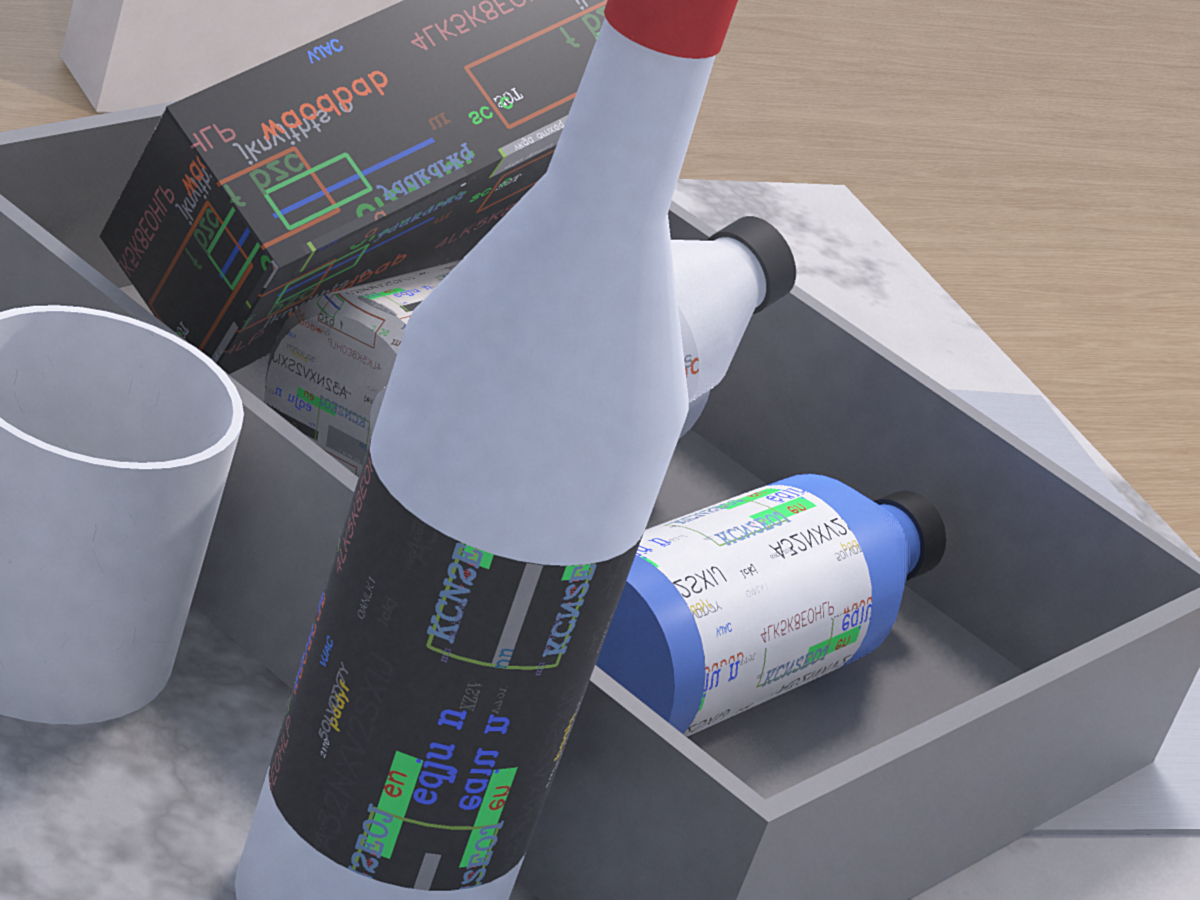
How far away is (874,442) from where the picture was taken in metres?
1.140

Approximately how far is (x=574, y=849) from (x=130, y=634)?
0.144 m

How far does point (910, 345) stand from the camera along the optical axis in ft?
4.332

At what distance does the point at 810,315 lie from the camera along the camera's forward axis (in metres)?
1.146

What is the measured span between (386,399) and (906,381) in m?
0.344

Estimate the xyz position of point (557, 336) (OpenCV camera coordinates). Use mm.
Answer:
(-10, -28, 786)

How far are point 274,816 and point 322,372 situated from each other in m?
0.205

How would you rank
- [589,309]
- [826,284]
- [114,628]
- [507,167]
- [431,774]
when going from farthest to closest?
1. [826,284]
2. [507,167]
3. [114,628]
4. [431,774]
5. [589,309]

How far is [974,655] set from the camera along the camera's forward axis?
3.669 feet

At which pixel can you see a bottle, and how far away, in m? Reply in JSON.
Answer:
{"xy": [764, 595], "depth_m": 0.998}

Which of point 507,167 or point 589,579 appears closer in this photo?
point 589,579

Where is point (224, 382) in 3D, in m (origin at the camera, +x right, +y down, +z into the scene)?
(-0.112, -0.020, 0.951)

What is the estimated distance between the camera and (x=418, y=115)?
103.7 cm

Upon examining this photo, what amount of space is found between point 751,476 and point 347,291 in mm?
208

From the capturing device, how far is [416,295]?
3.395ft

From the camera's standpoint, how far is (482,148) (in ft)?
3.416

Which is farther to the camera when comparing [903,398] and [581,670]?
[903,398]

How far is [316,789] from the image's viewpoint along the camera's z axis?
0.858 meters
